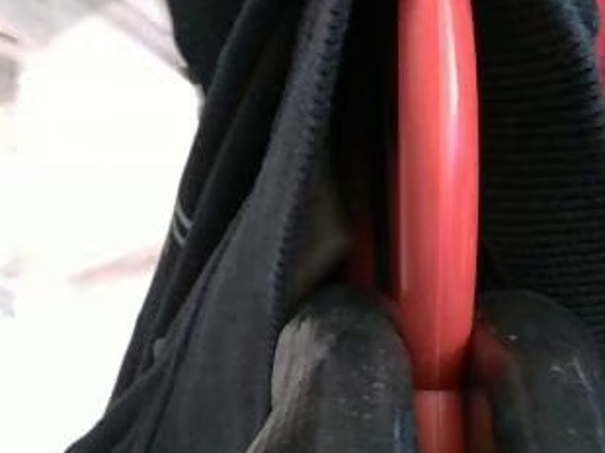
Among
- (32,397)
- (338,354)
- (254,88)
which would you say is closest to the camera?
(338,354)

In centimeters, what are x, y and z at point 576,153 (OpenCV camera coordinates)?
(3.3, -0.9, 9.1)

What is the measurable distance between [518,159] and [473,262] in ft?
0.060

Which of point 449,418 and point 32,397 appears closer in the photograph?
point 449,418

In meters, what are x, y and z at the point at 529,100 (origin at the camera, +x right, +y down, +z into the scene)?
(0.027, -0.015, 0.092)

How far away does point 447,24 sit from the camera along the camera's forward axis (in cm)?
8.5

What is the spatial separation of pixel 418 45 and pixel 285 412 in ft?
0.137

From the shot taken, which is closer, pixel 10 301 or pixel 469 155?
pixel 469 155

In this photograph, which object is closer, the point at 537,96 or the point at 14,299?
the point at 537,96

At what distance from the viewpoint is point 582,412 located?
0.208 ft

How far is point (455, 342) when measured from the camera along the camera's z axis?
0.083m

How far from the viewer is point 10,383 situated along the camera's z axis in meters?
0.899

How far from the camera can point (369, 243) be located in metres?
0.109

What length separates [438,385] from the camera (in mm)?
83

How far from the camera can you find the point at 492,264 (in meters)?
0.104

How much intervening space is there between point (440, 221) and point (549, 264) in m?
0.024

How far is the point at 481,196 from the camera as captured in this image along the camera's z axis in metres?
0.101

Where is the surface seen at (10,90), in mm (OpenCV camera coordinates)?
(-420, -195, 1191)

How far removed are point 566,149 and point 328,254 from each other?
0.113ft

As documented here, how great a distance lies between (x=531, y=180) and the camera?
0.314 ft

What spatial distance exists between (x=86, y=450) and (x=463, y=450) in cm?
15.3

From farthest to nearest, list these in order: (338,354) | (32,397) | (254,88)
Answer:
(32,397)
(254,88)
(338,354)

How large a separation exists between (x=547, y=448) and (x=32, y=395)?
90.9 cm
